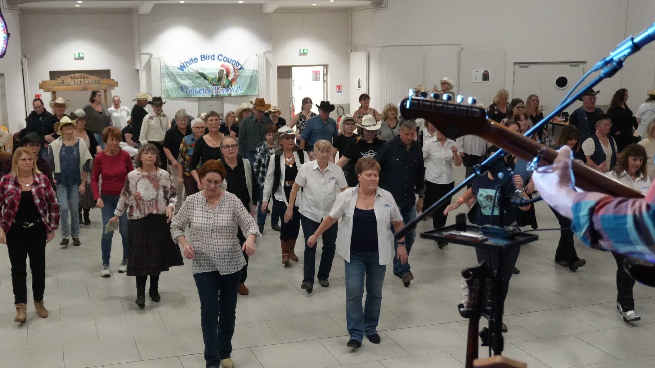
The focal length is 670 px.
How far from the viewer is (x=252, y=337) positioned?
5.69 metres

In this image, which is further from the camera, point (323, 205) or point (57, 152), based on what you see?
point (57, 152)

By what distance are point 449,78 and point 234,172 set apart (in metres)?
9.58

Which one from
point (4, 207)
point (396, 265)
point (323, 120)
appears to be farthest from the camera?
point (323, 120)

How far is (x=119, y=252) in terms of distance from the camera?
8370mm

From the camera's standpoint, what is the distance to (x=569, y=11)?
1513 centimetres

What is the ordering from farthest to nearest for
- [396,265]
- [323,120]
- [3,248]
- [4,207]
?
[323,120] → [3,248] → [396,265] → [4,207]

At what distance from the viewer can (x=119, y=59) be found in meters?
16.5

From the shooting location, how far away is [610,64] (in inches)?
63.7

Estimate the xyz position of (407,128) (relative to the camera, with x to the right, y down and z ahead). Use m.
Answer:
(0.84, -0.58, 7.05)

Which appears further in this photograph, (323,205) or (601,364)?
(323,205)

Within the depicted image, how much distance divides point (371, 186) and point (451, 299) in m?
1.83

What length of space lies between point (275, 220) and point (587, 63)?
975cm

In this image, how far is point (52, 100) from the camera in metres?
15.5

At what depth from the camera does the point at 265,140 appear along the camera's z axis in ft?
30.7

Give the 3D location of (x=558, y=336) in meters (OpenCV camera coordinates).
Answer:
(1.97, 1.31, 5.67)

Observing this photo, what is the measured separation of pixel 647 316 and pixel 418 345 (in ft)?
7.63

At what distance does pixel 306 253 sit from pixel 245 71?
33.2 feet

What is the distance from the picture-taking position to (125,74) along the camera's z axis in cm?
1652

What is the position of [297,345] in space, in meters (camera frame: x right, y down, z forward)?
(-0.25, 1.33, 5.51)

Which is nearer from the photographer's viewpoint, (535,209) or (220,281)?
(220,281)

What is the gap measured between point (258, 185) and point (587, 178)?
6.08 metres

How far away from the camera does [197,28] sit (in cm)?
1569
